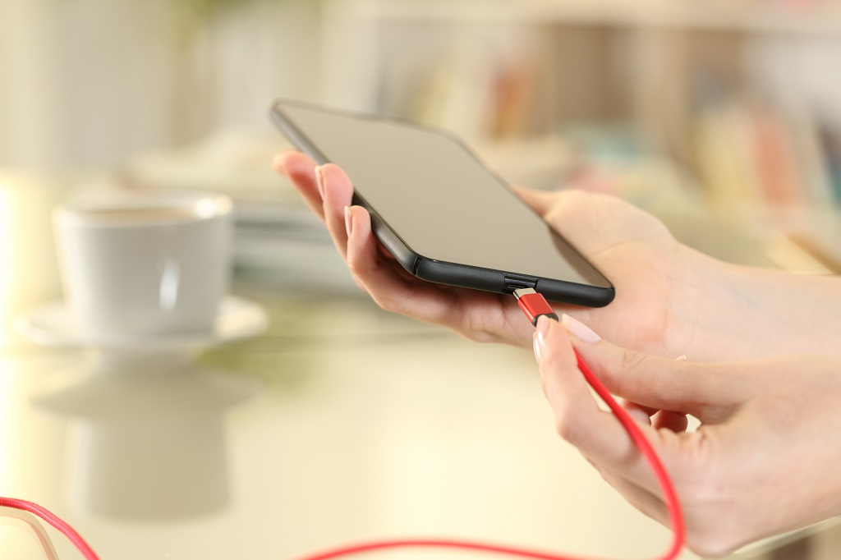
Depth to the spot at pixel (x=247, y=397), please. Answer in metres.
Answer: Approximately 0.642m.
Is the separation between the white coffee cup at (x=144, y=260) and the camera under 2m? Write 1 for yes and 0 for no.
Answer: 1
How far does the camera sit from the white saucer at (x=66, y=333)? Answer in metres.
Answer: Approximately 0.682m.
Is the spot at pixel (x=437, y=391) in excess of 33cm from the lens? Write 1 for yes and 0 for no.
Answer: 1
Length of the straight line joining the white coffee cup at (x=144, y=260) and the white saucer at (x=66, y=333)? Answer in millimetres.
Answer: Approximately 53mm.
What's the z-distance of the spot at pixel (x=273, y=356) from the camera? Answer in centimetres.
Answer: Approximately 70.4cm.
